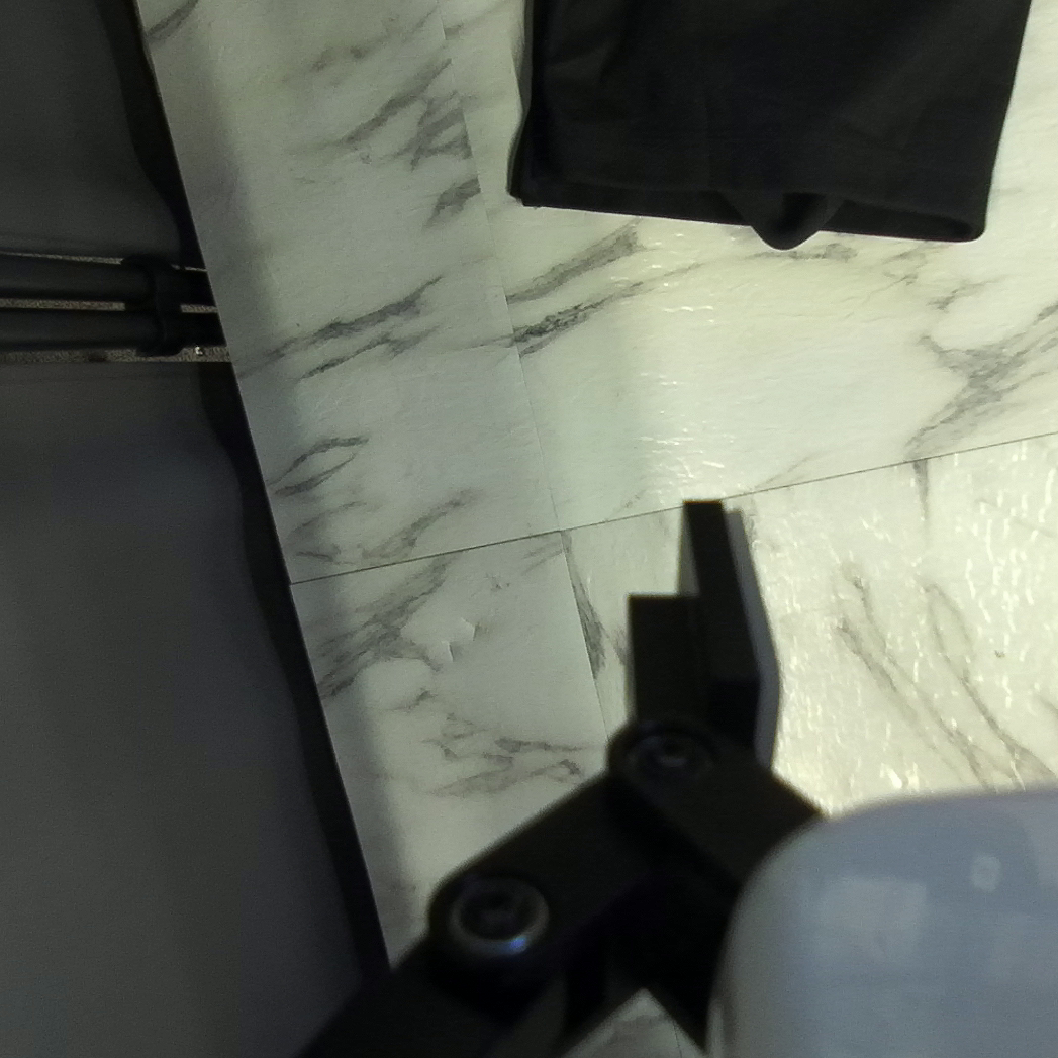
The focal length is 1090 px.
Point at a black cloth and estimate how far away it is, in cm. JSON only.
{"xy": [782, 108], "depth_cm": 46.9}
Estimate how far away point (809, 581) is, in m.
0.531
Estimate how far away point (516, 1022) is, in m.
0.089
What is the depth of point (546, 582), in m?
0.561
